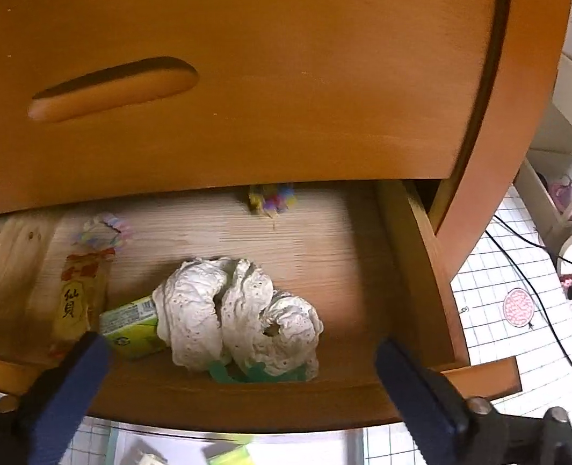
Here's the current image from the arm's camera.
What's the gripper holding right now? Nothing is held between the fingers; they're open in front of the drawer.
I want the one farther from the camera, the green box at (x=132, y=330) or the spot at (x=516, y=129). the green box at (x=132, y=330)
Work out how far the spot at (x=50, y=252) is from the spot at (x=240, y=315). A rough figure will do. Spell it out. twenty-three centimetres
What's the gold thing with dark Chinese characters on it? It looks like a small packaged snack or sachet in a gold wrapper.
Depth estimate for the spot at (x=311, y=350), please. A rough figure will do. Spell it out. twenty-two centimetres
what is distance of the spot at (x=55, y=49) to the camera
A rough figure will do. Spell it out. eleven centimetres
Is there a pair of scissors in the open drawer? No, no scissors visible.
